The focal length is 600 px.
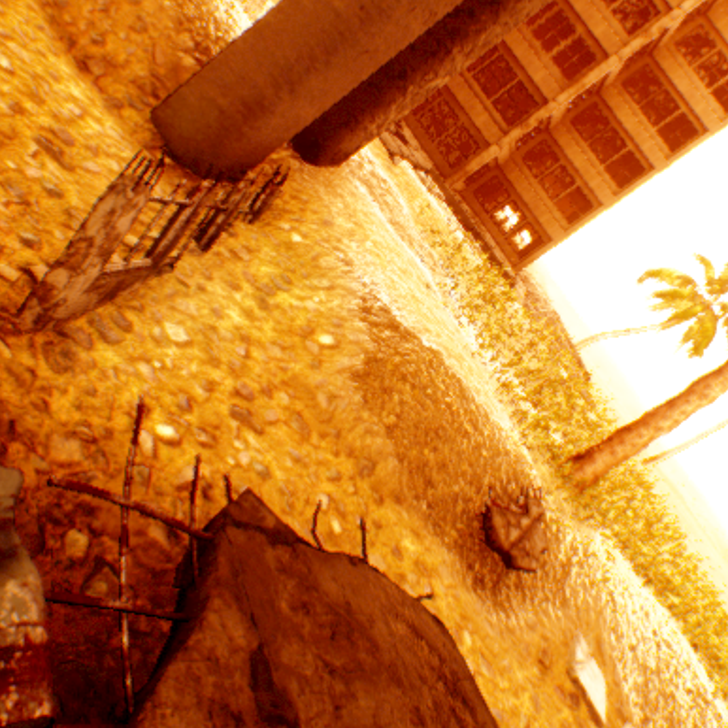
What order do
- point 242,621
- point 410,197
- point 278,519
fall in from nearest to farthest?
point 242,621 → point 278,519 → point 410,197

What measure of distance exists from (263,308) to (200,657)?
5206 millimetres

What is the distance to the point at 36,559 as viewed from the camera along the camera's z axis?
12.0ft

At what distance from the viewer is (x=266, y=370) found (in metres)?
7.16

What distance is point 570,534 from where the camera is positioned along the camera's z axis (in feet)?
31.8

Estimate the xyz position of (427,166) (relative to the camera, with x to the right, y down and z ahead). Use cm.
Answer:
(228, -706, 2053)

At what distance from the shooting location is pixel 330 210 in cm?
1064

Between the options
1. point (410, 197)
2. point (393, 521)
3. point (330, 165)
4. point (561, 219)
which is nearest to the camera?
point (393, 521)

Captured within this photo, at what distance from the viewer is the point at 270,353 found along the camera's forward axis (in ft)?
24.3

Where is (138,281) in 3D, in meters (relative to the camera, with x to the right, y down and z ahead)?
(-2.16, -0.84, 6.06)

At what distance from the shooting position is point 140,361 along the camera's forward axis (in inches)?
219

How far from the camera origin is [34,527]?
12.2 feet

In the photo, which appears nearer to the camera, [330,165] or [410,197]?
[330,165]

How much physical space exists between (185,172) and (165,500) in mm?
5411

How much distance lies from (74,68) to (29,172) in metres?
2.74

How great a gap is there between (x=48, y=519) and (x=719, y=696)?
12626mm

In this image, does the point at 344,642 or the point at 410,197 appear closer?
the point at 344,642

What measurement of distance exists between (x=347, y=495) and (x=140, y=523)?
2998 millimetres

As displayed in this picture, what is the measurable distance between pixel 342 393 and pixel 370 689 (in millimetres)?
4114

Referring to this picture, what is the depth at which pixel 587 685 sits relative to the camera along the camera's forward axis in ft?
28.0

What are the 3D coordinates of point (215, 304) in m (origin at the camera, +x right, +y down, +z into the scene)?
(-1.66, -0.73, 7.09)

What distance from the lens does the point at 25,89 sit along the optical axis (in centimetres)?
627

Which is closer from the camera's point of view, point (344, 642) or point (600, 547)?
point (344, 642)
